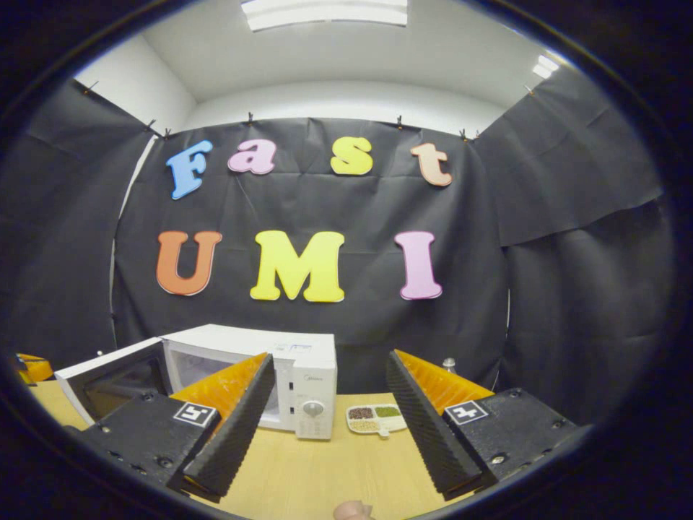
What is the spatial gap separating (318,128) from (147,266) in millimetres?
1078

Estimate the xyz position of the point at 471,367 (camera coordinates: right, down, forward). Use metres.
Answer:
(0.554, 0.517, 0.789)

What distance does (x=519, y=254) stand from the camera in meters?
0.771

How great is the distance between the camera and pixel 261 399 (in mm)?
99

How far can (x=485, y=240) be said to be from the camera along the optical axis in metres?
0.897

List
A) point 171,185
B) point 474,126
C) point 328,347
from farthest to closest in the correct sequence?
1. point 474,126
2. point 171,185
3. point 328,347

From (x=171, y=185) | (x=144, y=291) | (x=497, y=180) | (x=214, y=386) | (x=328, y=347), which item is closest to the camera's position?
(x=214, y=386)

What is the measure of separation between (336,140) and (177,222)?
83.7 cm

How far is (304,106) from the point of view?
1.254m

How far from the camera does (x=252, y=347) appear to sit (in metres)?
0.459

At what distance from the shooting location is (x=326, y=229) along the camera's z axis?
87.6cm

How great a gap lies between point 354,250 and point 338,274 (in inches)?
4.71

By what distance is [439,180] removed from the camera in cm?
94.7

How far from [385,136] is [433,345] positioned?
109.0 centimetres

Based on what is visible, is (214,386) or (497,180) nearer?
(214,386)

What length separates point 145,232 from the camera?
2.307 ft

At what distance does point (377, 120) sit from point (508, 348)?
143.6cm

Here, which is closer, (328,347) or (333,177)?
(328,347)

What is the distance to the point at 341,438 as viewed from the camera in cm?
39.3

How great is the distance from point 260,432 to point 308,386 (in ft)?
0.772

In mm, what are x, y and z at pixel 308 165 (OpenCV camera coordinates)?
(-156, -473, 920)

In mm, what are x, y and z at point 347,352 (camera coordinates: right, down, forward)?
(10, 374, 766)
